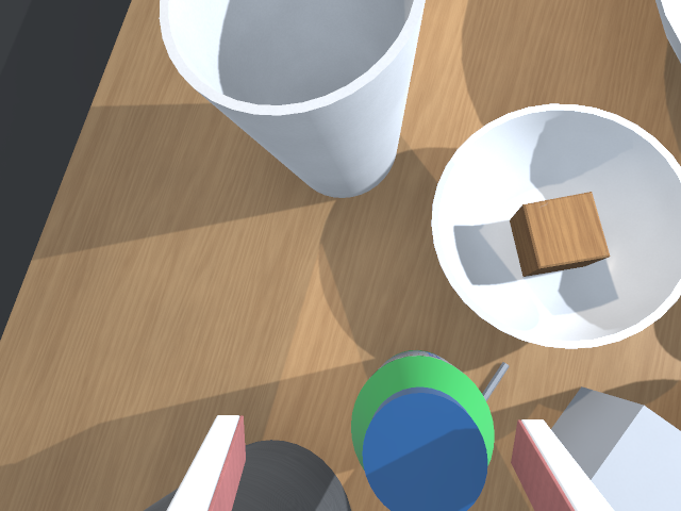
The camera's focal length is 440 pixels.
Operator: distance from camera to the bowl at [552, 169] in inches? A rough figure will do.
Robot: ~8 in
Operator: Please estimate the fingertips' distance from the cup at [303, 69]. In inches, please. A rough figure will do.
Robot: ~7 in
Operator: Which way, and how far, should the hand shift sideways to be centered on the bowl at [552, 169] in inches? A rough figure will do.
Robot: 4 in right
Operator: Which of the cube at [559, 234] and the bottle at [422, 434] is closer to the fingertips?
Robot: The bottle
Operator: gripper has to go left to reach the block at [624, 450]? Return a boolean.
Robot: False
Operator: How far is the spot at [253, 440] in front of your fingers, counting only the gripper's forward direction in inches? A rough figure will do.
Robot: ~4 in
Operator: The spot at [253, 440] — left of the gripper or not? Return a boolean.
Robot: True
